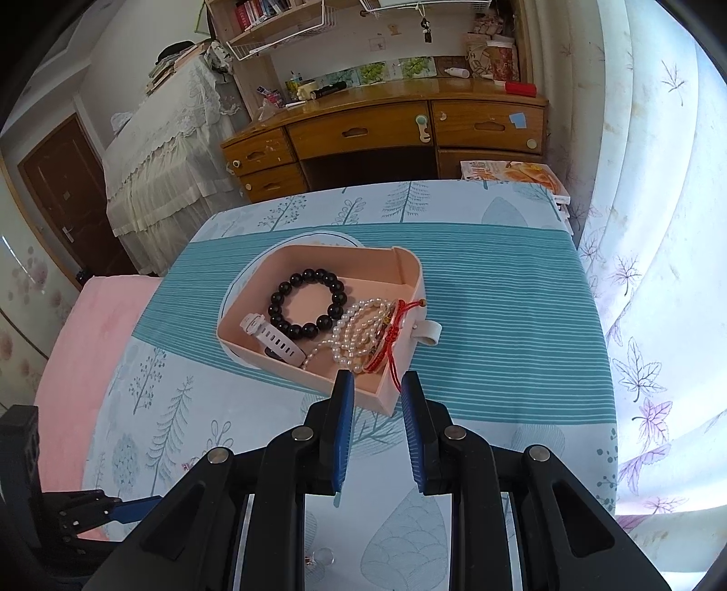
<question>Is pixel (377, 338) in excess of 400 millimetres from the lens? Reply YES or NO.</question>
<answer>NO.</answer>
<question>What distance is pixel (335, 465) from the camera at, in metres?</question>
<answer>0.068</answer>
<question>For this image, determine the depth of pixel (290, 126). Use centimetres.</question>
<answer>77.1</answer>
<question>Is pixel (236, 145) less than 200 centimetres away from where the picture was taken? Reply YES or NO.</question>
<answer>YES.</answer>
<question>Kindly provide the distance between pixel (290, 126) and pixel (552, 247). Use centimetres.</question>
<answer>90.5</answer>
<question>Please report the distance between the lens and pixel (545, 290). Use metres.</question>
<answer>0.234</answer>
